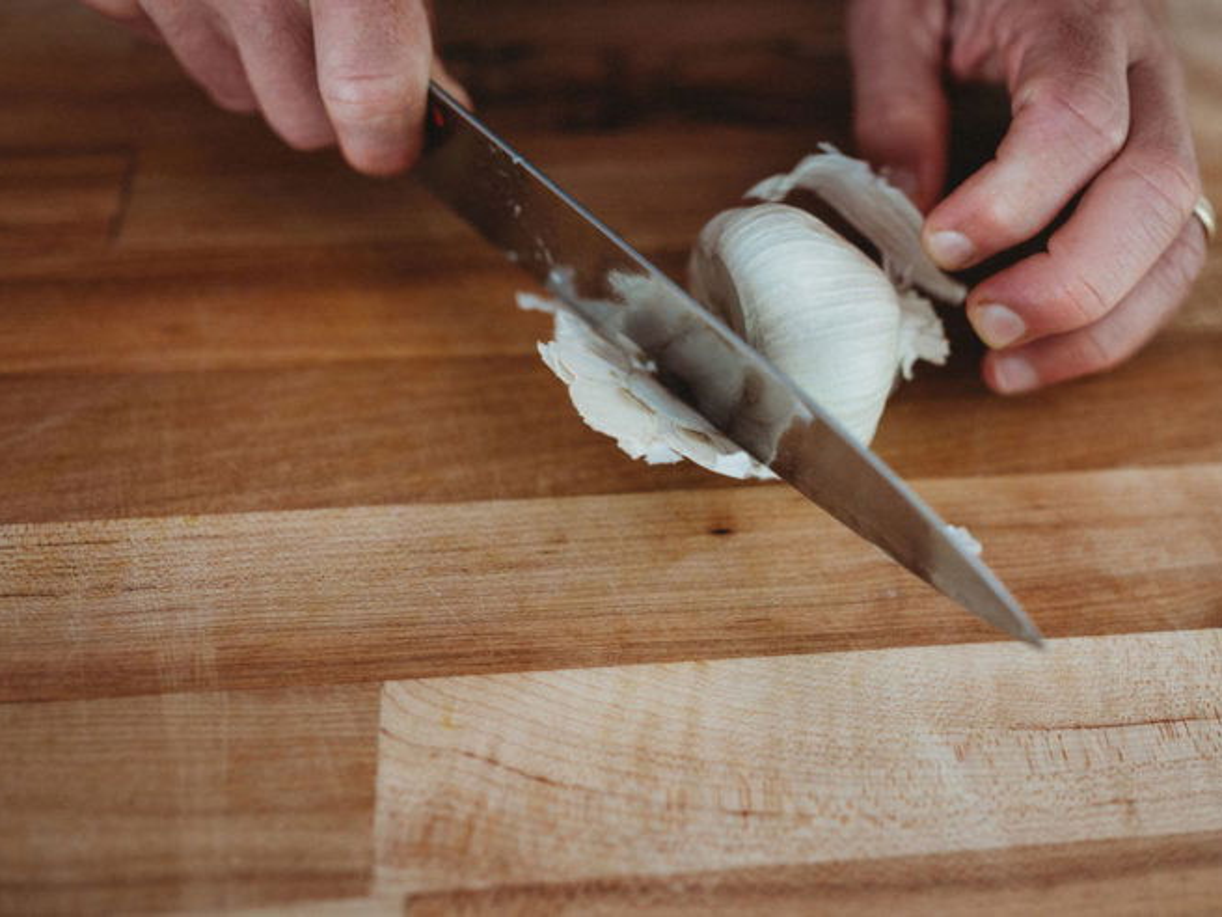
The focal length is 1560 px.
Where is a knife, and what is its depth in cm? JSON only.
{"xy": [695, 356], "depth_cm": 28.1}
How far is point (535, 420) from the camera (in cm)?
30.6
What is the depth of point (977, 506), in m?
0.30
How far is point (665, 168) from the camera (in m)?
0.36
